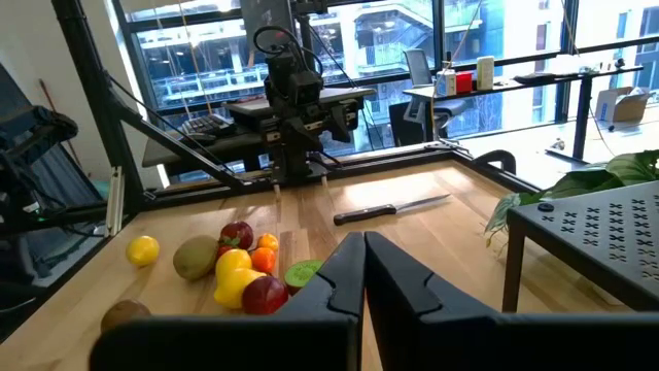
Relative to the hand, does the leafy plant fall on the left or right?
From what I can see, right.

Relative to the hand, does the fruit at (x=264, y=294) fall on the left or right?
From what I can see, left.

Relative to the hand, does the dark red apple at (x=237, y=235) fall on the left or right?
From what I can see, left.

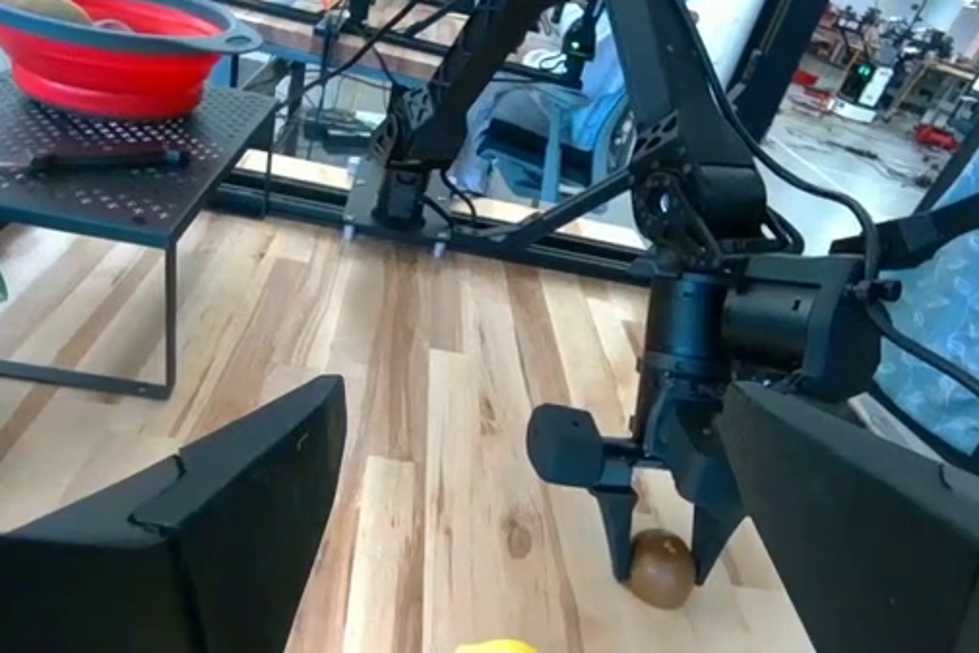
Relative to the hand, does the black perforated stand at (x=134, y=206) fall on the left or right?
From what I can see, left.

